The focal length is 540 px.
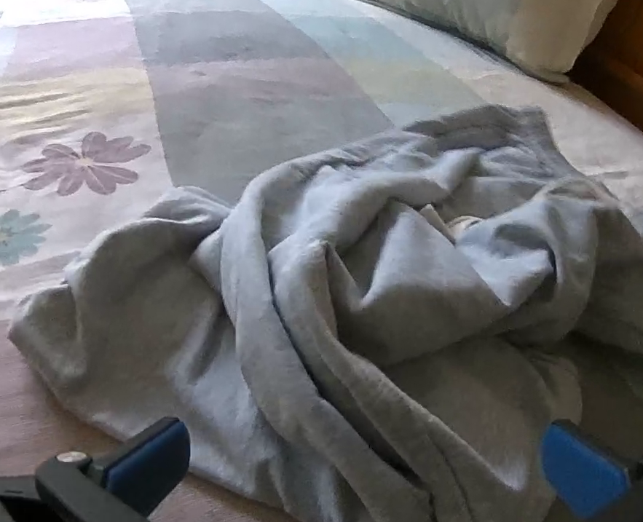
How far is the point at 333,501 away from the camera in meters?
0.22

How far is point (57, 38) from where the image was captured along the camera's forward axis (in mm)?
620

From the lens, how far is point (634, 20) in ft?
2.41

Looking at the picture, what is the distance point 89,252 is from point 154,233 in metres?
0.04

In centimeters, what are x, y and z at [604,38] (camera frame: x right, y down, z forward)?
(48.0, -39.9, 79.3)

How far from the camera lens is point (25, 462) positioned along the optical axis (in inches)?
8.36

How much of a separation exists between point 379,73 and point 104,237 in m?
0.49

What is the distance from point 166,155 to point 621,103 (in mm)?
730

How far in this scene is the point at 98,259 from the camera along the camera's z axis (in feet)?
0.86

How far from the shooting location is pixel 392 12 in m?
0.94

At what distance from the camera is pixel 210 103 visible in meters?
0.51

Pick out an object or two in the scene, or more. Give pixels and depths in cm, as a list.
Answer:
- bed [9, 111]: 45.7 cm

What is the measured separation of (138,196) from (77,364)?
17.3 centimetres

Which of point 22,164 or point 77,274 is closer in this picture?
point 77,274

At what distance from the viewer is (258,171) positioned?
16.92 inches

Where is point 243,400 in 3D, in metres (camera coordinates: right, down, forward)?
(-0.037, 0.065, 0.245)

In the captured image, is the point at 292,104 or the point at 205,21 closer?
the point at 292,104

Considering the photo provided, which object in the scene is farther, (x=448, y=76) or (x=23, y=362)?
(x=448, y=76)
